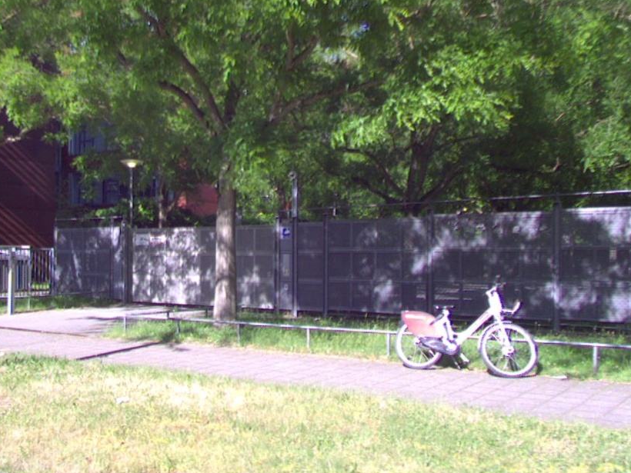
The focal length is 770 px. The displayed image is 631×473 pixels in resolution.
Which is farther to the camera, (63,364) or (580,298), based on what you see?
(580,298)

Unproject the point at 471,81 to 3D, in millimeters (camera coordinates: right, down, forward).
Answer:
(1714, -1695, 9130)

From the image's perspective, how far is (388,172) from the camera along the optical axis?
19512 millimetres

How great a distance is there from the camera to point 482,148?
18061 millimetres

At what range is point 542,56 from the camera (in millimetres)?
9023

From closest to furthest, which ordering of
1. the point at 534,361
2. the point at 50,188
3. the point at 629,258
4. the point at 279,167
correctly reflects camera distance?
1. the point at 534,361
2. the point at 279,167
3. the point at 629,258
4. the point at 50,188

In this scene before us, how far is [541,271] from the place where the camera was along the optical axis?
15.6m

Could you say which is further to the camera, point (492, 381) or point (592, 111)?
point (592, 111)

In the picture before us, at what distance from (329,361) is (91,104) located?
870cm

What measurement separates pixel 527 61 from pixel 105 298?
50.5ft

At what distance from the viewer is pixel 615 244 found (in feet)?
49.1

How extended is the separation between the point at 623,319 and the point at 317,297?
6359 millimetres

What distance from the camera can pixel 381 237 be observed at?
682 inches

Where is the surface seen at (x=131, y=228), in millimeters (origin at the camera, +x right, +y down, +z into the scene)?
(-5652, -268, 22977)

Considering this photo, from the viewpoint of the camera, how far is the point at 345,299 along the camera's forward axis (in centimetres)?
1776

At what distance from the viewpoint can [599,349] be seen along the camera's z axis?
10.6 m

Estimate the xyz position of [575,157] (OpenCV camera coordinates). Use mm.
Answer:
(6039, -1822, 19569)

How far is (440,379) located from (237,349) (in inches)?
138

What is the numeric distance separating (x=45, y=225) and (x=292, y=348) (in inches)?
1021

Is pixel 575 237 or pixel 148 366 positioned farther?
pixel 575 237

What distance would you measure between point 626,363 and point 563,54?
11.7 feet

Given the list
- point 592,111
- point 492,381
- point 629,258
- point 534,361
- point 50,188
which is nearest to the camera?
point 492,381

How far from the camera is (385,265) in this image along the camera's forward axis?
678 inches
